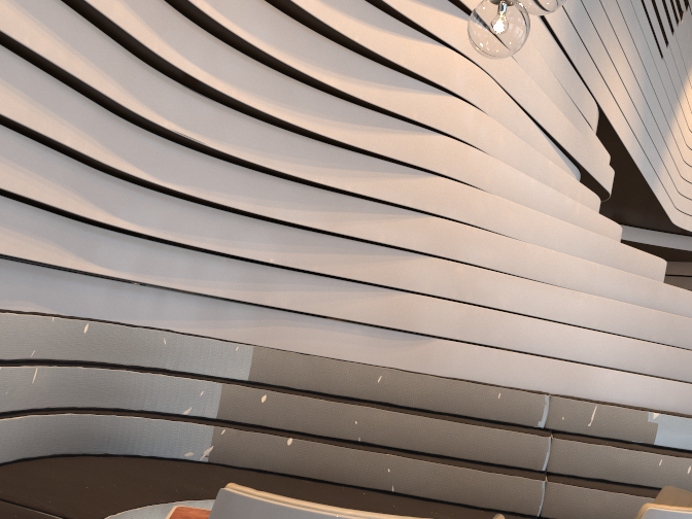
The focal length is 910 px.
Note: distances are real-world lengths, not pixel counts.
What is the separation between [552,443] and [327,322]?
116cm

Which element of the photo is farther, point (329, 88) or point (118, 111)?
point (329, 88)

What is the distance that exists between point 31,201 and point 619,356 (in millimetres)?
3159

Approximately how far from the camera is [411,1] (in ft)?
12.6

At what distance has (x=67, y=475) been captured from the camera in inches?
121

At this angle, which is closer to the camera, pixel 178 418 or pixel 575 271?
pixel 178 418

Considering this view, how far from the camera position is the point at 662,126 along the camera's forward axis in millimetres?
9017

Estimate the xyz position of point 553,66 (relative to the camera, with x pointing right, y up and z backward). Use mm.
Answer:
(1187, 1103, -5395)

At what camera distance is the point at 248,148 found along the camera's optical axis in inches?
141

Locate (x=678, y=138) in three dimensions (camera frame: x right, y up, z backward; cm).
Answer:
(353, 128, -1003)

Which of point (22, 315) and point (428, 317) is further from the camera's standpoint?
point (428, 317)

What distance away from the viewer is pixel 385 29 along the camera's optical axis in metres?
3.78

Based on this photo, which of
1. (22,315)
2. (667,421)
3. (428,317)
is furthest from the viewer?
(667,421)

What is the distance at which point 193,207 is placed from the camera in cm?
361

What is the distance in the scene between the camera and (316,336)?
4.01 m

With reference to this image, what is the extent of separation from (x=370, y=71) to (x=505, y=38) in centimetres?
135

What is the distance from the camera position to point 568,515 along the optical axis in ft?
13.0

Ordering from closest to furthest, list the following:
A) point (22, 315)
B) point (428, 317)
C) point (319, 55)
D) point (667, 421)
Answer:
point (22, 315) < point (319, 55) < point (428, 317) < point (667, 421)

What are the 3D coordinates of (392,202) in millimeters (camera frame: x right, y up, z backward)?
(203, 247, -4026)

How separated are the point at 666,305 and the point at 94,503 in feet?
12.1

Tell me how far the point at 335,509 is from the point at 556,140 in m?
4.37

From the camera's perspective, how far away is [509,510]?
3916 millimetres

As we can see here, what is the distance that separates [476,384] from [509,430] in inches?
10.3
